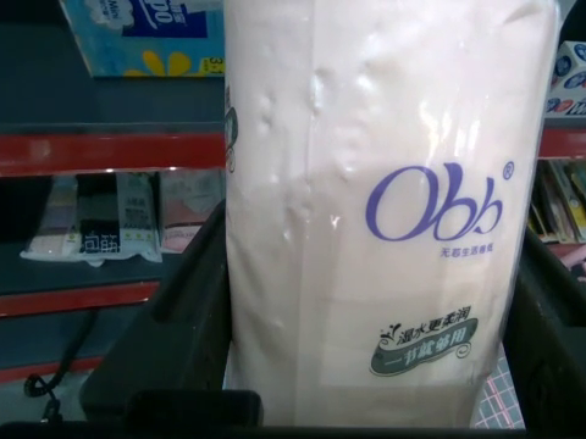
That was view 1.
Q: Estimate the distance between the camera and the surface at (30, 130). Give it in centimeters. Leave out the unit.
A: 37.4
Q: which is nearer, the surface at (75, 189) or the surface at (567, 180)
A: surface at (75, 189)
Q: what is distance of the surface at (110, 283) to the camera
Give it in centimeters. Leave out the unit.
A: 72.7
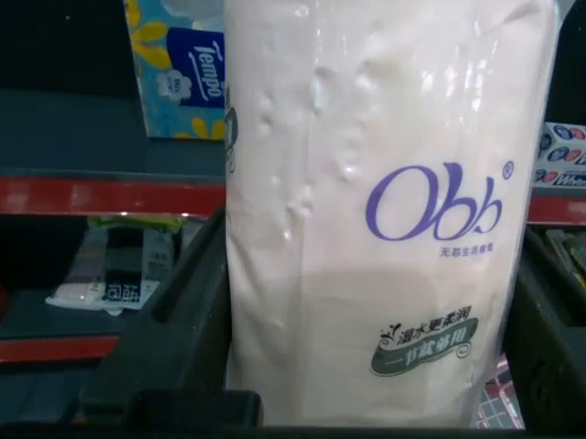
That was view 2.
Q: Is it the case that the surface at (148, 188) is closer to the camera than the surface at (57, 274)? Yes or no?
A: yes
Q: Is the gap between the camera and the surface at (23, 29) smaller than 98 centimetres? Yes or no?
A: yes
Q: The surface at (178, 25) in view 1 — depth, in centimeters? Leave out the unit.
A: 36.4
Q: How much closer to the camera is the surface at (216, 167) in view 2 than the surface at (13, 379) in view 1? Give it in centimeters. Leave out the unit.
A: 56.7
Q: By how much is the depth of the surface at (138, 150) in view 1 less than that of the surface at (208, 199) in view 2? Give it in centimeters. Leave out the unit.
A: 6.3
